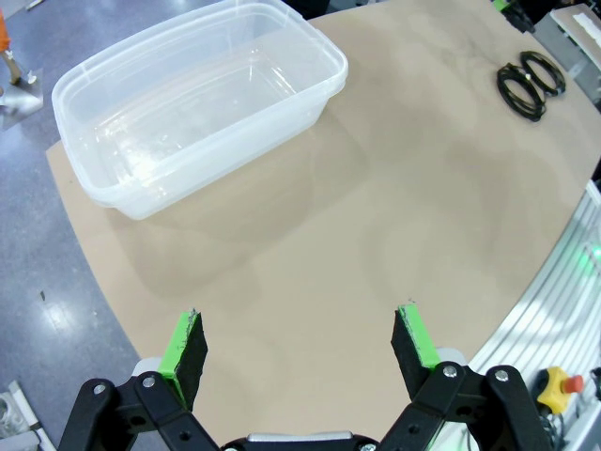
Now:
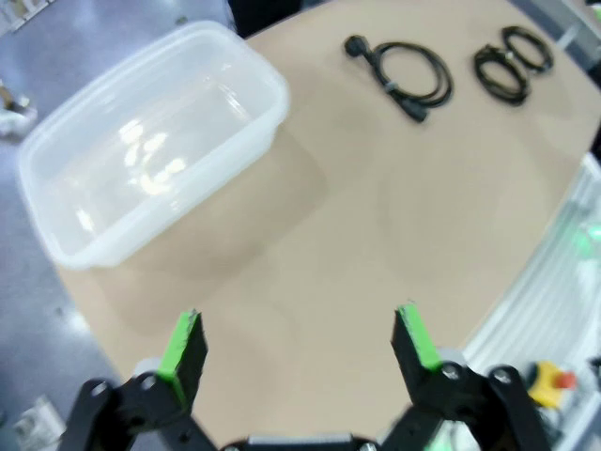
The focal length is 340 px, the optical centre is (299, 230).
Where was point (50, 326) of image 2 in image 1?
[31, 309]
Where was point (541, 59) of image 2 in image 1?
[554, 84]
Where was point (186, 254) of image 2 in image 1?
[219, 215]
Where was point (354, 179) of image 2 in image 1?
[392, 164]
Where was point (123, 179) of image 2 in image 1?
[156, 135]
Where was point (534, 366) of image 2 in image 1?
[544, 373]
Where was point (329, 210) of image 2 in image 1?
[367, 189]
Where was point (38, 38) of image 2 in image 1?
[55, 19]
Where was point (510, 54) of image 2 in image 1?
[528, 75]
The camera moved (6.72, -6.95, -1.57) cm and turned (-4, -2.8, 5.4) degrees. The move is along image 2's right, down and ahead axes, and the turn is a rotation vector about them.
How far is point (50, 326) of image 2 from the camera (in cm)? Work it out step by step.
In image 1: (31, 309)
Lens distortion: too large to triangulate
Estimated depth ≈ 119.1 cm
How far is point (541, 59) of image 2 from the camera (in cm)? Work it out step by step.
In image 1: (554, 84)
Lens distortion: too large to triangulate
Estimated depth ≈ 59.8 cm
